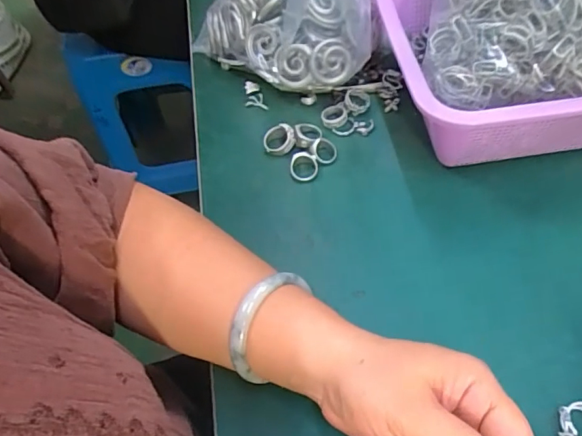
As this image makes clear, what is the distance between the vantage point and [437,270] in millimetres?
343

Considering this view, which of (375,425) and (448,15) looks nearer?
(375,425)

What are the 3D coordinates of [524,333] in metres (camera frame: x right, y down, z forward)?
(0.164, 0.081, 0.307)

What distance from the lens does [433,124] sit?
0.327m

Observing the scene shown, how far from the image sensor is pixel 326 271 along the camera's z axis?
353 millimetres

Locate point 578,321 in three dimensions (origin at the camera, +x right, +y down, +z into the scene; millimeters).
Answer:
(202, 72, 305)

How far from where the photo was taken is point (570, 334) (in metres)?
0.300

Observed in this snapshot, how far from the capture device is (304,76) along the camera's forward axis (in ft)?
1.444

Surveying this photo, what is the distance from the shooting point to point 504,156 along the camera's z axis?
381 millimetres

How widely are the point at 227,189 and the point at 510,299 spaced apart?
0.785 ft

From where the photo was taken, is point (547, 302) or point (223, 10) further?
point (223, 10)

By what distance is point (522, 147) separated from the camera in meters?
0.368

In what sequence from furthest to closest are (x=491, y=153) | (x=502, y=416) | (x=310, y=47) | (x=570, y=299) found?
(x=310, y=47), (x=491, y=153), (x=570, y=299), (x=502, y=416)

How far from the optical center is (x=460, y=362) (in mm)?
212

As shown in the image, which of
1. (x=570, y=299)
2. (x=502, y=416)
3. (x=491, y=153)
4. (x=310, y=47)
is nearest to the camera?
(x=502, y=416)

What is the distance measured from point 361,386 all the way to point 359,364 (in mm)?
11

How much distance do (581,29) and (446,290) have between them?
0.201 meters

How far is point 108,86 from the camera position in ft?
3.480

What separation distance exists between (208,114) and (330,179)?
0.463ft

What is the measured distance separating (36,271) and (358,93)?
314 millimetres

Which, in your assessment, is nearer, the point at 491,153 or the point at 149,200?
the point at 149,200

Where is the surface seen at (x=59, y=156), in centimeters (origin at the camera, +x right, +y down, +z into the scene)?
(-12.6, -3.2, 27.6)

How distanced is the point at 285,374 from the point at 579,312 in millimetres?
217
